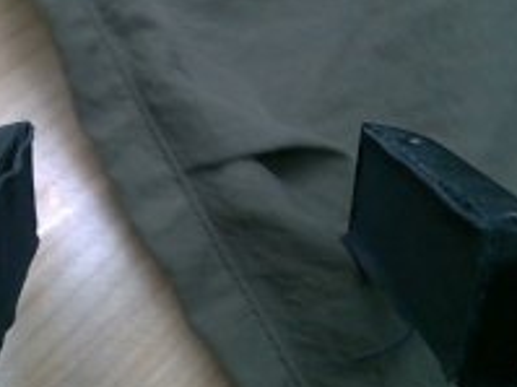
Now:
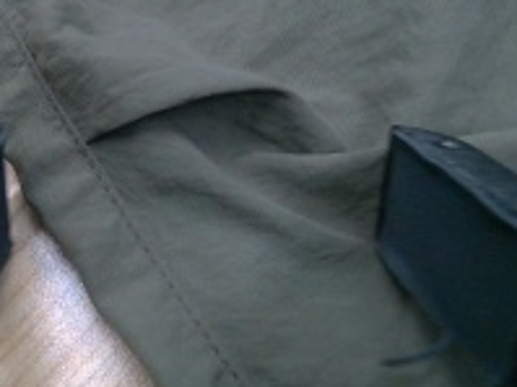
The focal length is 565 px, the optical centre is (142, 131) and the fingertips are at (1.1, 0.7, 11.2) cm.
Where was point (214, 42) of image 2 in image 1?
[278, 96]
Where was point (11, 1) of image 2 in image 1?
[122, 41]
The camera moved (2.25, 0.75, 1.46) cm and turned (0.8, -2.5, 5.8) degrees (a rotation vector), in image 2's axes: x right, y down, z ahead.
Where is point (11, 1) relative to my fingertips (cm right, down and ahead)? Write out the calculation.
In image 1: (122, 41)
Lens distortion: small
Without the rotation = (122, 41) rotated by (-0.8, 2.5, -5.8) degrees = (138, 50)
Parallax in x = 138 - 11 = 127 px
Pixels from centre = 138 - 142 = -4 px
Depth = (focal length * move right - pixels from centre * move ahead) / parallax = (565 * 2.25 - (-4) * 1.46) / 127 = (1271.25 - (-5.84)) / 127 = 1277.09 / 127 = 10.1 cm
Right of the camera = (x - centre x) * depth / focal length = (11 - 142) * 10.1 / 565 = -2.3 cm
Down from the camera = (y - centre y) * depth / focal length = (1 - 131) * 10.1 / 565 = -2.3 cm
Offset = (right, down, depth) - fingertips = (-2.3, -2.3, 10.1) - (1.1, 0.7, 11.2) = (-3.4, -3.0, -1.1) cm
Would closing now pinch that exact spot? no
